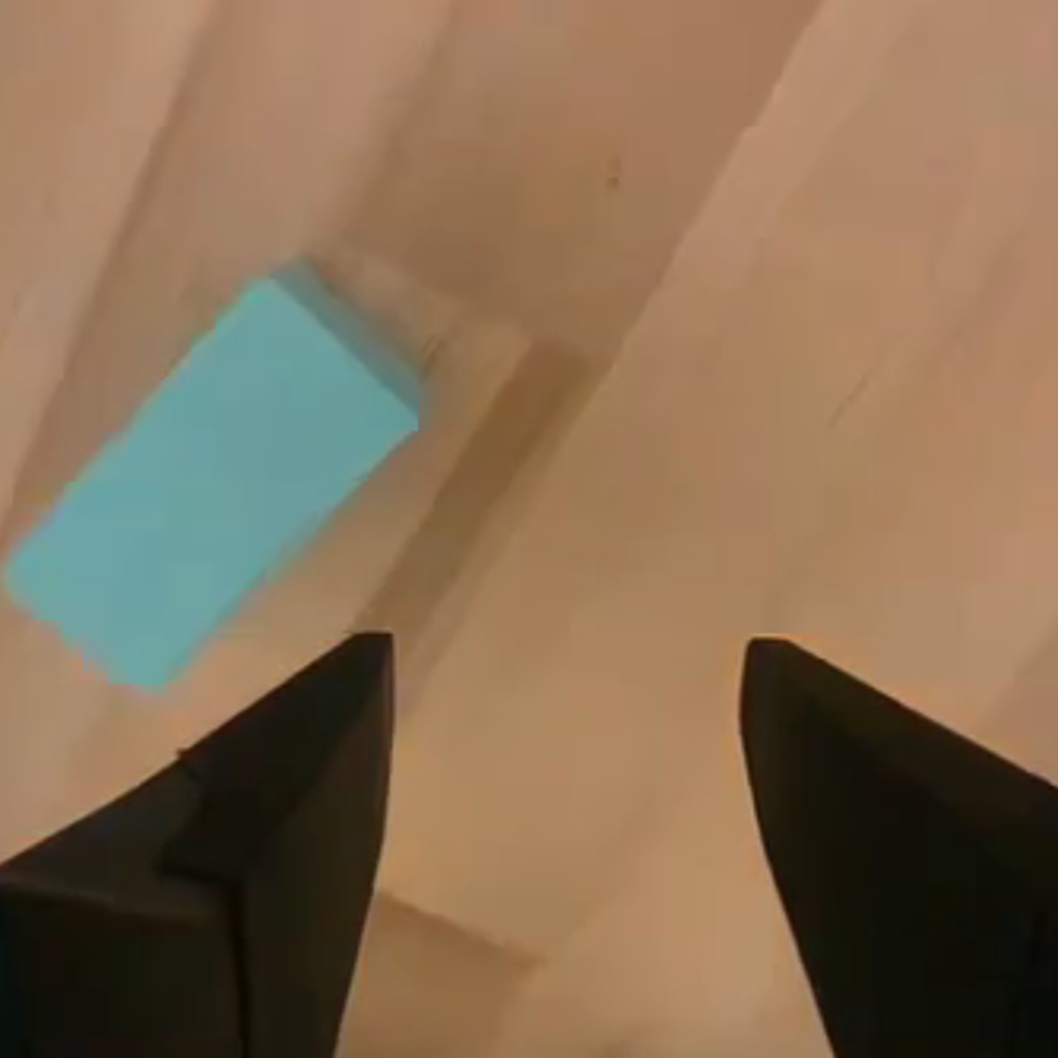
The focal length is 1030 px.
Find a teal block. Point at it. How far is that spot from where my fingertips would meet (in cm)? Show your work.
Where the fingertips would meet: pixel (573, 682), depth ≈ 11.0 cm
Teal block: pixel (210, 479), depth ≈ 15.1 cm
Ahead = object depth - fingertip depth = 15.1 - 11.0 = 4.1 cm
Right of the fingertips ≈ -5.0 cm
Down from the fingertips ≈ -2.3 cm
Distance = √(ahead² + right² + down²) = √(4.1² + (-5.0)² + (-2.3)²) = 6.9 cm
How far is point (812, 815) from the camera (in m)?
0.086
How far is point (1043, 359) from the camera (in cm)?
17.9
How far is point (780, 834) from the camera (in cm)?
9.3
